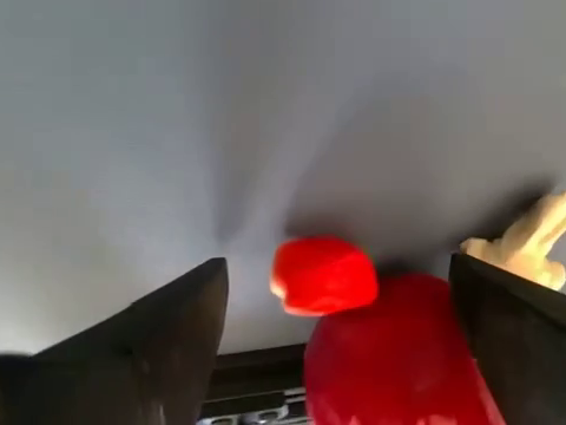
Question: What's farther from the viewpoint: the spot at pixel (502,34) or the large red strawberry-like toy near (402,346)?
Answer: The large red strawberry-like toy near (402,346).

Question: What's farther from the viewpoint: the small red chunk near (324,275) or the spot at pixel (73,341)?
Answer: The small red chunk near (324,275).

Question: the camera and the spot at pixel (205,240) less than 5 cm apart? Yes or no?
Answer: no

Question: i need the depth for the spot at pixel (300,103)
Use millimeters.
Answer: Roughly 76 mm.

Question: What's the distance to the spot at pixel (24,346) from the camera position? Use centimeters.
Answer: It's 14.3 cm away.

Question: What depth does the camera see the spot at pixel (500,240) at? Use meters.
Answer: Looks like 0.116 m.

